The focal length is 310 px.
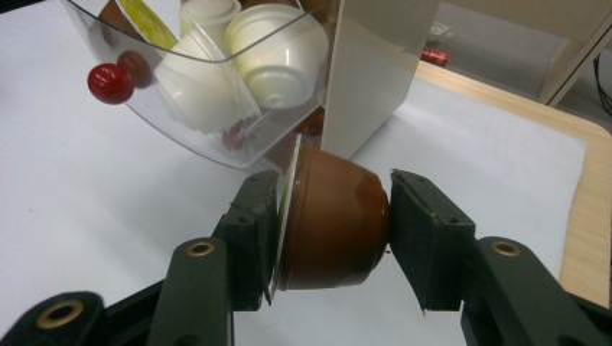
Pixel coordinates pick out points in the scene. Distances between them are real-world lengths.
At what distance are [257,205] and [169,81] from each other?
0.263ft

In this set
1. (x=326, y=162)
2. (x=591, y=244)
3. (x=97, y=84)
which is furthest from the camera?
(x=591, y=244)

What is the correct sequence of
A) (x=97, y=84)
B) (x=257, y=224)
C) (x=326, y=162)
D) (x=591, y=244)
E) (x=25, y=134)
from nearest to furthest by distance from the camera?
(x=257, y=224)
(x=326, y=162)
(x=97, y=84)
(x=591, y=244)
(x=25, y=134)

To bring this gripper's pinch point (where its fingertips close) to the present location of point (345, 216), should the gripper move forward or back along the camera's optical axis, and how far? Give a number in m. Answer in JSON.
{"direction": "back", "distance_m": 0.025}

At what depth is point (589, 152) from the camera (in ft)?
1.106

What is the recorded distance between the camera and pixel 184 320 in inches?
1.94

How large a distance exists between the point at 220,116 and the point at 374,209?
8.3 centimetres

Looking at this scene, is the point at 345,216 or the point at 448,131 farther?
the point at 448,131

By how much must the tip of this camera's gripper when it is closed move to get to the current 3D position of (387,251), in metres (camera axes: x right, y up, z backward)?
(0.053, -0.053, -0.124)

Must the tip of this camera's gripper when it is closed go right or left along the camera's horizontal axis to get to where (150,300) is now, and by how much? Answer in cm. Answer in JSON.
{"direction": "left", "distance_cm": 4.1}

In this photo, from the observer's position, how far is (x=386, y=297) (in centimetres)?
21.7

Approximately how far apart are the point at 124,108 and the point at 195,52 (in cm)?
23.3

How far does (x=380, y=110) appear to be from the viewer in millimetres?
269

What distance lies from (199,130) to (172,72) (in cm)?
2.7

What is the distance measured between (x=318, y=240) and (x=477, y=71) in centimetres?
195.5

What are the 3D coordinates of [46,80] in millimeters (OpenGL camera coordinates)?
(-291, 105, -351)

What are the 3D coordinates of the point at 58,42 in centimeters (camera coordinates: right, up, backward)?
(-31.6, 16.7, -39.9)

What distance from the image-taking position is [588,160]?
1.071ft

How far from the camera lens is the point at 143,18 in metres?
0.163

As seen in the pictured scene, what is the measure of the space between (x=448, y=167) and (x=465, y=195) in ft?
0.104

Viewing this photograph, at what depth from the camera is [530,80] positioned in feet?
5.489

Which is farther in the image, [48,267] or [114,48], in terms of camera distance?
[48,267]

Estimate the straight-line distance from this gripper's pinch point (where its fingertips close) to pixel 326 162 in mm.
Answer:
19

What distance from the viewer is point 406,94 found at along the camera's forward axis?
1.016 feet

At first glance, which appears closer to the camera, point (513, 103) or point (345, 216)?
point (345, 216)

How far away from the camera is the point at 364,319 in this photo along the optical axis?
0.207 meters

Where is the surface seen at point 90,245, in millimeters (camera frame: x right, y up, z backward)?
(-158, -54, -228)
